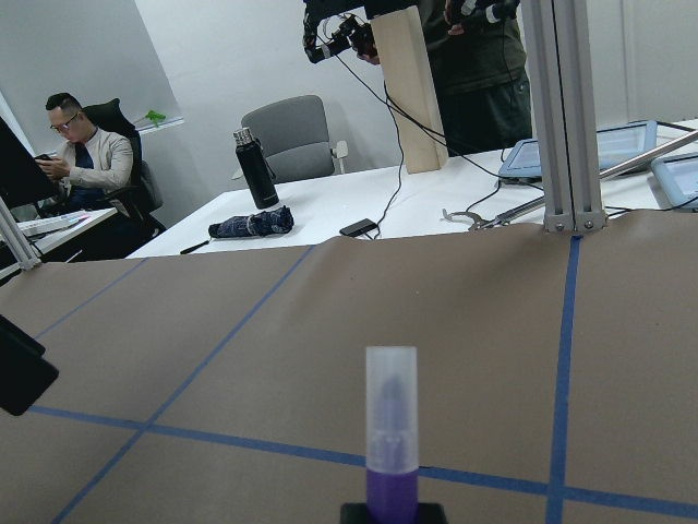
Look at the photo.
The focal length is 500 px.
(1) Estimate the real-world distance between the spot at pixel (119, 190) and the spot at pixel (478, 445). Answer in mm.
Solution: 2742mm
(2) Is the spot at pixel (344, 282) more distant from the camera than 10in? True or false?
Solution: True
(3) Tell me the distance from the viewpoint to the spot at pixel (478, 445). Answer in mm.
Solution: 385mm
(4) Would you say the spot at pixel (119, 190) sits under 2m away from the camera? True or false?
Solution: False
